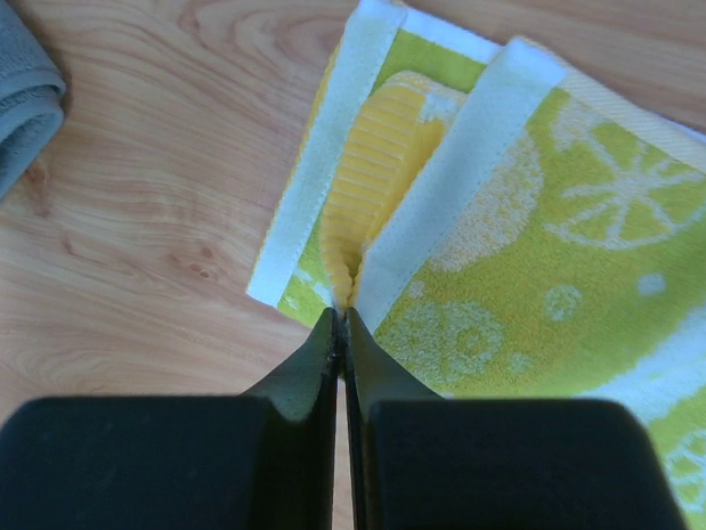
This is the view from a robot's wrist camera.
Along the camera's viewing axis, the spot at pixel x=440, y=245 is six inches out.
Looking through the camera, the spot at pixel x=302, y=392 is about three inches away.
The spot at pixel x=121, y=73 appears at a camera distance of seven inches.
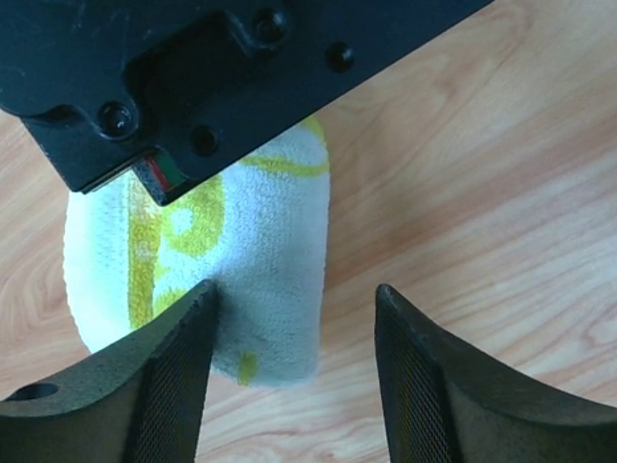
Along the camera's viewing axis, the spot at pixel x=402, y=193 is six inches out.
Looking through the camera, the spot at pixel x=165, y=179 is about three inches away.
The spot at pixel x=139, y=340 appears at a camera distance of four inches.
